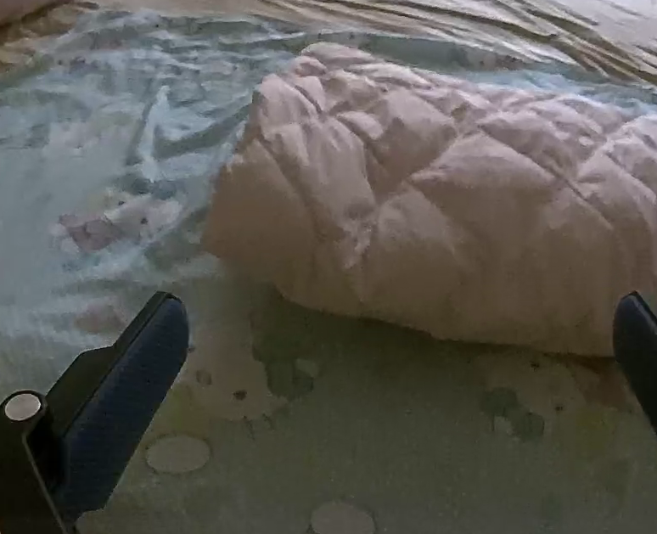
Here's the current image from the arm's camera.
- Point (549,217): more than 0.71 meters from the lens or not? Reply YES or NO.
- NO
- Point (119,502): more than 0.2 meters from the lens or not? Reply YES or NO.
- YES
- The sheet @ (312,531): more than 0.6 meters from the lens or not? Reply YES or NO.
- NO
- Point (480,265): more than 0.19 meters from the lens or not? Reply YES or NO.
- YES
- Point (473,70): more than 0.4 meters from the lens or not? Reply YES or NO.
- YES
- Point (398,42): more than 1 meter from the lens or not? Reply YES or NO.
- NO
